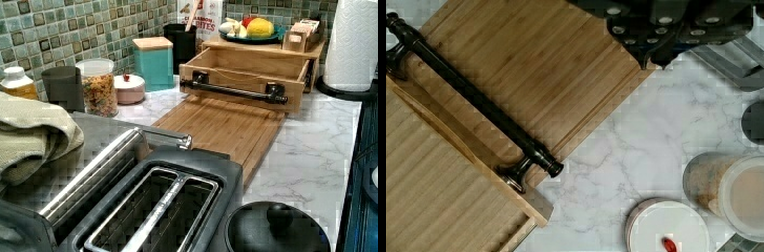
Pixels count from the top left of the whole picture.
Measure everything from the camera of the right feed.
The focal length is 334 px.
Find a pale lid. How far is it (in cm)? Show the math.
Position in the image: (756, 194)
Edge pixels: (763, 155), (763, 241)
Apparent size = 241 - 155 = 86 px
Physical size ~ 9.7 cm
Depth = focal length * physical size / apparent size = 334 * 9.7 / 86 = 37.7 cm
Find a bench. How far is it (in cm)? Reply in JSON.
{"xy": [634, 146], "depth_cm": 53.9}
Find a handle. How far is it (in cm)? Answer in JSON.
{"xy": [468, 97], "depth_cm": 45.2}
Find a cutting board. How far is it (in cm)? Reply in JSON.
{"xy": [537, 69], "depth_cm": 52.1}
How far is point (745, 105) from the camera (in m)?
0.547
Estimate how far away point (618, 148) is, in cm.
53.8
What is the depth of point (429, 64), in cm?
46.8
